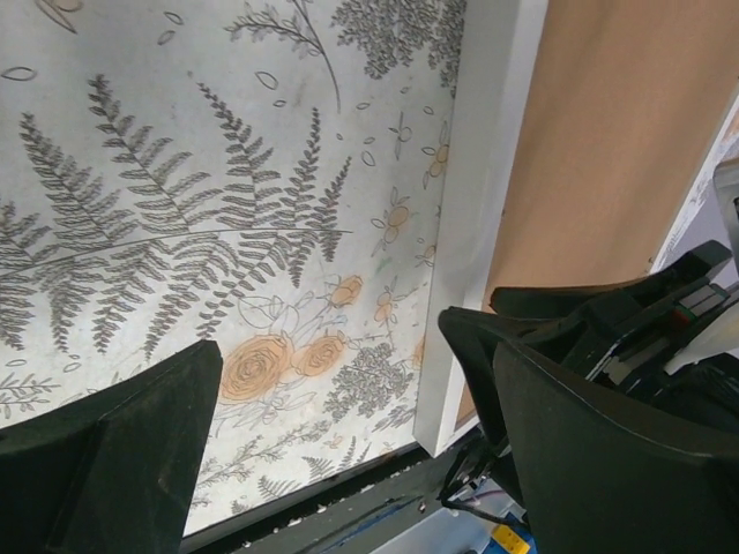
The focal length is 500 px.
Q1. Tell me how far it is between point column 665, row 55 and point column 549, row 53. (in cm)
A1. 13.1

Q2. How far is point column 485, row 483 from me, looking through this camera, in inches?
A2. 23.1

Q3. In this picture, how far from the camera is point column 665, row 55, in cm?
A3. 30.7

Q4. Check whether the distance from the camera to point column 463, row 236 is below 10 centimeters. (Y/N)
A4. N

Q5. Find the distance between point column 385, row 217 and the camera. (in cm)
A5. 23.4

